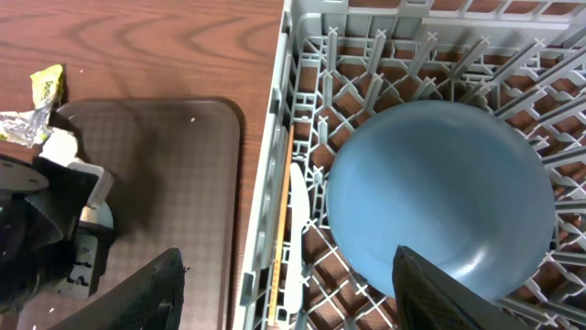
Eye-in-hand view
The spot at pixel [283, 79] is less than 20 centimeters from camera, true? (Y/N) N.
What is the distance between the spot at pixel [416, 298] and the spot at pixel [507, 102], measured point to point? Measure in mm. Close to 387 millimeters.
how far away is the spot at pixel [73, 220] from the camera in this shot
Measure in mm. Roughly 282 millimeters from the viewpoint.
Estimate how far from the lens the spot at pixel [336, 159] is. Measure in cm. The camera is 31.1 centimeters from the spot at pixel [336, 159].
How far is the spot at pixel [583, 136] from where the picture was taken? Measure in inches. Depth: 13.7 inches.
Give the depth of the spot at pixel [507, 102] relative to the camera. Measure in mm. 370 millimeters from the camera.
